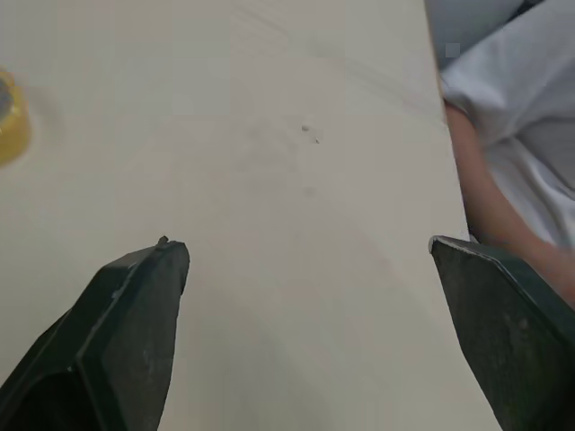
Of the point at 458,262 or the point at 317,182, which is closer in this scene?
the point at 458,262

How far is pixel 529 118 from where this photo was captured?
0.482 metres

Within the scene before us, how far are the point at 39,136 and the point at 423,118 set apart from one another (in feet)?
0.921

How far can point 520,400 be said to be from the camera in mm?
64

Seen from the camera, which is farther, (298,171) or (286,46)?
(286,46)

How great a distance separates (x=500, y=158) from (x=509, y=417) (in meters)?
0.540

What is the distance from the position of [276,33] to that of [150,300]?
27.4cm

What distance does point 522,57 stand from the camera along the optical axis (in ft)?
1.525

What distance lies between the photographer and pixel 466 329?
82 mm

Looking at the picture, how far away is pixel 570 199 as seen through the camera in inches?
18.79

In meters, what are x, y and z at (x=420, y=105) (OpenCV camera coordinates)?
(0.122, -0.102, 0.317)

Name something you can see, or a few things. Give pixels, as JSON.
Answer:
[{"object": "tape roll", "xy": [7, 118]}]

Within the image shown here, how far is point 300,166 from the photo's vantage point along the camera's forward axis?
210 mm

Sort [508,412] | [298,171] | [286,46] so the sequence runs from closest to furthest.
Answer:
[508,412] < [298,171] < [286,46]

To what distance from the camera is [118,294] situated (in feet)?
0.208

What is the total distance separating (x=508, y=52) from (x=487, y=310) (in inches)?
21.12

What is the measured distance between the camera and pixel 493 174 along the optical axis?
519 millimetres

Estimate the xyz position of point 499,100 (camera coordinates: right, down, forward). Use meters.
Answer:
(0.299, -0.165, 0.487)
